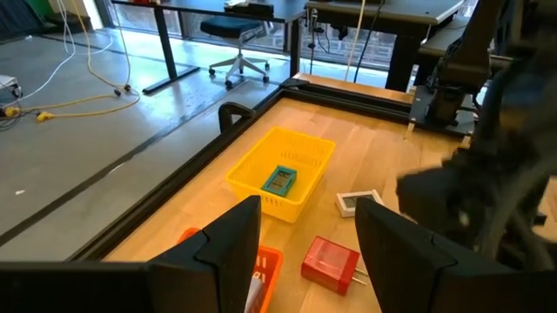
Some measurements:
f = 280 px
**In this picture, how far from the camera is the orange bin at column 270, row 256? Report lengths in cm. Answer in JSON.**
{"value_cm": 29.2}

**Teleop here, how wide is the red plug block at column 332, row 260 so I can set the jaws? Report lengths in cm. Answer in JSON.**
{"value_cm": 5.4}

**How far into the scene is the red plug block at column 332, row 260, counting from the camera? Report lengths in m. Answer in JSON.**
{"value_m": 0.319}

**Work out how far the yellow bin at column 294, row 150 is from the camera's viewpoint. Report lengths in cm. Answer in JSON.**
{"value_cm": 48.7}

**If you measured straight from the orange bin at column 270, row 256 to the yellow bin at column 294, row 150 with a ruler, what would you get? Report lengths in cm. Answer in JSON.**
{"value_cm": 22.9}

